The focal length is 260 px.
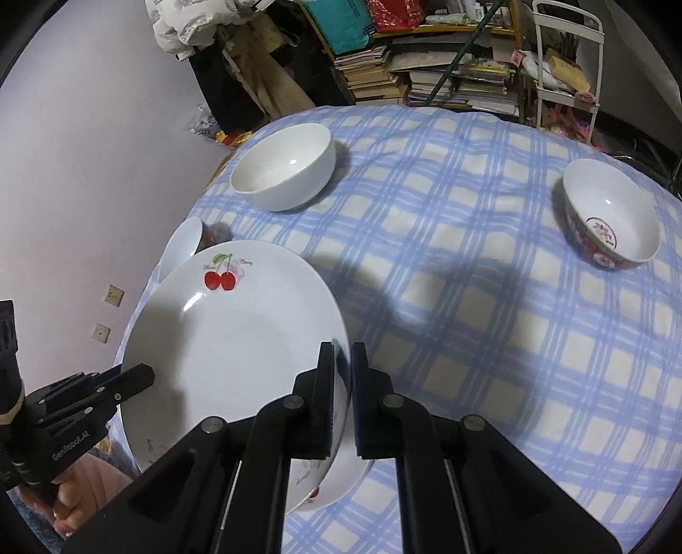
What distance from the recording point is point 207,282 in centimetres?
17.6

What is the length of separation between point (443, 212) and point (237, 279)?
0.195 metres

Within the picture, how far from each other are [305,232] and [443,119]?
241 millimetres

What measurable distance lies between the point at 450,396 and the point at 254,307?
0.513 feet

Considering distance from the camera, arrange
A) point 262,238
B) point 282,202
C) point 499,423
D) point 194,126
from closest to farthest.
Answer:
point 499,423, point 282,202, point 262,238, point 194,126

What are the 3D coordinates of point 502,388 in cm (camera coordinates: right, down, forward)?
(12.1, 7.9, 15.9)

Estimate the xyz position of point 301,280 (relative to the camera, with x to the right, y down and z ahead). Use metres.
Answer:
(-0.022, -0.002, 0.145)

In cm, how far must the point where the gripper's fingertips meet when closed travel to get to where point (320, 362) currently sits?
3.1

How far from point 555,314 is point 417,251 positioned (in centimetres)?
13.7

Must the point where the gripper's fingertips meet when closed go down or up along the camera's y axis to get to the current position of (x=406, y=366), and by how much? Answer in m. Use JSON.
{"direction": "down", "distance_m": 0.029}

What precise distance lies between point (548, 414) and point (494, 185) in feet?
0.725

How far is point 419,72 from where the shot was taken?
0.680m

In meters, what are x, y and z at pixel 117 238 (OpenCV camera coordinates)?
(-0.994, -0.201, 0.841)

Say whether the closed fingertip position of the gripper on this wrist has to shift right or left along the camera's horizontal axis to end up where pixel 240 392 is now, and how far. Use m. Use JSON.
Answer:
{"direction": "left", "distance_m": 0.064}

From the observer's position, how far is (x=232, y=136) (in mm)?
952

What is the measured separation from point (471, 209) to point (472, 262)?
0.061 m

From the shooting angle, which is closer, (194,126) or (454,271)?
(454,271)

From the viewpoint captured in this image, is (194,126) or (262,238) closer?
(262,238)

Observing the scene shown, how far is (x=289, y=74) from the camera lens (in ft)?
2.632

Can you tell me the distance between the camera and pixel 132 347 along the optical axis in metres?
0.149

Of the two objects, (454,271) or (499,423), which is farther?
(454,271)

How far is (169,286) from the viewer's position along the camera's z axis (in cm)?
16.9

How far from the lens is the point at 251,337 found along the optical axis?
161mm

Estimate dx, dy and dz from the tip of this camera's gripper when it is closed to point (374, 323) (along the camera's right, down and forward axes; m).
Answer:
(0.027, -0.002, 0.090)

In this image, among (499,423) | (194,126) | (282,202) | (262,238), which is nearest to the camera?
(499,423)

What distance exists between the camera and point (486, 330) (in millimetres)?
180

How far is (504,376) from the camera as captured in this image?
161mm
